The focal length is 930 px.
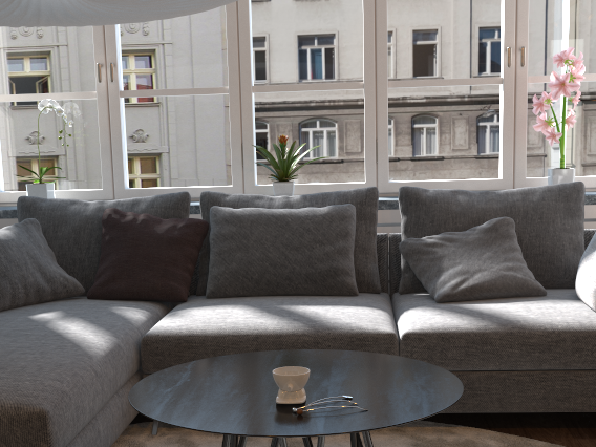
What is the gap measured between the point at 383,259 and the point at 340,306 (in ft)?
2.08

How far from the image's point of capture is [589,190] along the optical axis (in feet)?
15.6

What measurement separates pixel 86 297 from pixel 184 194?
652 millimetres

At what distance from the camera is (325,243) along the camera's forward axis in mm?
4024

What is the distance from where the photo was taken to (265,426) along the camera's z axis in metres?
2.00

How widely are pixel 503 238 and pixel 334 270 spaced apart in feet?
2.41

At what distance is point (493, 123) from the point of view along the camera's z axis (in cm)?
5663

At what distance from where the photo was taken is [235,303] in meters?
3.83

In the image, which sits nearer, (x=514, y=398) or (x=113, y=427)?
(x=113, y=427)

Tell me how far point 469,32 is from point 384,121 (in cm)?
5411

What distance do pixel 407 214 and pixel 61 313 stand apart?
5.18 feet

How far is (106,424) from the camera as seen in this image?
117 inches

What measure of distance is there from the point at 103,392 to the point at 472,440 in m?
1.34

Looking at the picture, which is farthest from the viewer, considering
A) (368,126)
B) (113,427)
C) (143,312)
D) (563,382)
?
(368,126)

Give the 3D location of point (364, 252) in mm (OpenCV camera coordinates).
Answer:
(297, 131, 4155)

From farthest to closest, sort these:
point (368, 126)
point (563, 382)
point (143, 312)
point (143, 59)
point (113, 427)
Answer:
point (143, 59) > point (368, 126) > point (143, 312) > point (563, 382) > point (113, 427)

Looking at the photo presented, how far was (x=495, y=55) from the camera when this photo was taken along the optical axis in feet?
185

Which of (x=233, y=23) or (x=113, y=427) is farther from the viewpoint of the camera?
(x=233, y=23)

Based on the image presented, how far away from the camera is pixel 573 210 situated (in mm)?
4142

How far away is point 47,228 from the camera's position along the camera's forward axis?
168 inches

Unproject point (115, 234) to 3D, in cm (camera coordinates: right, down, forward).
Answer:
(-81, 5, 414)

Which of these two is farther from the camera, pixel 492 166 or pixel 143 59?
pixel 143 59

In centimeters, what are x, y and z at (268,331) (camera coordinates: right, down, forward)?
(-11, 40, 340)
